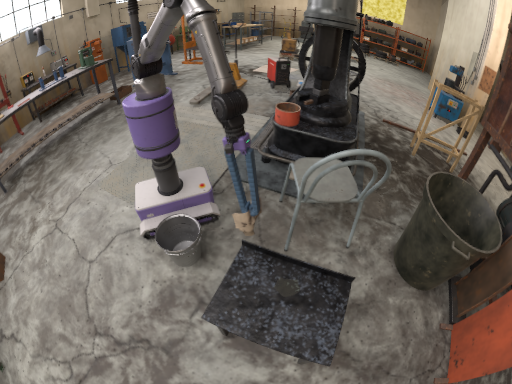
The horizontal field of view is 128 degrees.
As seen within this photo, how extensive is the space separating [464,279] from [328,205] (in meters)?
1.291

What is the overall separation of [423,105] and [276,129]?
4.449 m

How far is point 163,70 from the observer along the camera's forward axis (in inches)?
180.30

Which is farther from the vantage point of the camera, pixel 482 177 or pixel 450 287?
pixel 482 177

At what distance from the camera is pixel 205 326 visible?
1.114 meters

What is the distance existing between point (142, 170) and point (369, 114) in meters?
3.309

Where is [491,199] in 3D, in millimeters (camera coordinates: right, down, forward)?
(3141, 100, 1883)

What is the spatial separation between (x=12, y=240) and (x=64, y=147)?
64.82 inches

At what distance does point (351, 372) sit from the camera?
2.959ft

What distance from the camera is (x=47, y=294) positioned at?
107.1cm

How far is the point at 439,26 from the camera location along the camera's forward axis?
6561mm

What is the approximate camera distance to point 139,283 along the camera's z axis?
4.159 ft

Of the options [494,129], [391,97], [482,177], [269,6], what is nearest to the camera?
[494,129]

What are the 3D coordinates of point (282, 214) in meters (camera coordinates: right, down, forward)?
(0.201, 0.171, 1.724)

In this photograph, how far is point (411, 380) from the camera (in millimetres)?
791

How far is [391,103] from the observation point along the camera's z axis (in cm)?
375.0

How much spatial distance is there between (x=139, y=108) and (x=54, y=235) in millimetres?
1519

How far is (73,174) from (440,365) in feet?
12.226

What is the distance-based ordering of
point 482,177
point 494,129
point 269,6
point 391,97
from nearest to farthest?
point 494,129
point 482,177
point 391,97
point 269,6

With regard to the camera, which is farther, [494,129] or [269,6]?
[269,6]

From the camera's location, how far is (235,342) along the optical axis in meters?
1.057

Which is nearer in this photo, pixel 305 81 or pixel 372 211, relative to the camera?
pixel 372 211

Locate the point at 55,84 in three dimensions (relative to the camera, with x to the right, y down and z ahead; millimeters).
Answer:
(-2865, -1536, 2109)
